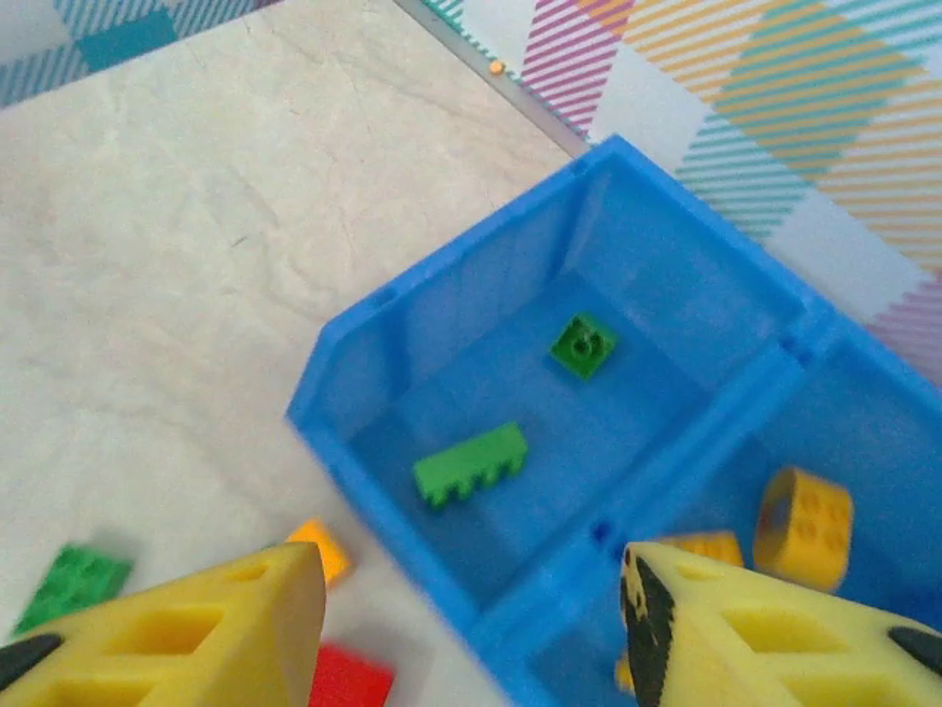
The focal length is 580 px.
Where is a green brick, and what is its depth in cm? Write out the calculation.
Location: (583, 345)
Endpoints: (567, 368), (599, 325)
Span in pixels = √((599 − 567)² + (368 − 325)²) = 54 px
Real span ≈ 3.5 cm
Distance = focal length × real span / span in pixels = 580 × 3.5 / 54 = 37.6 cm
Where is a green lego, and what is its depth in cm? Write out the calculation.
Location: (492, 455)
Endpoints: (418, 489), (525, 444)
Span in pixels = √((525 − 418)² + (489 − 444)²) = 116 px
Real span ≈ 6.5 cm
Distance = focal length × real span / span in pixels = 580 × 6.5 / 116 = 32.5 cm
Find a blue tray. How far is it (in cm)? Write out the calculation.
Location: (738, 376)
Endpoints: (452, 622), (835, 312)
Span in pixels = √((835 − 452)² + (622 − 312)²) = 493 px
Real span ≈ 23.8 cm
Distance = focal length × real span / span in pixels = 580 × 23.8 / 493 = 28.0 cm
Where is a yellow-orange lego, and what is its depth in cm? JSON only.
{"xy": [805, 516], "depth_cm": 31.0}
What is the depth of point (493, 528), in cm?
33.6
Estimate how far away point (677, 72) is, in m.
0.403
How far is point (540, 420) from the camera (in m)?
0.368
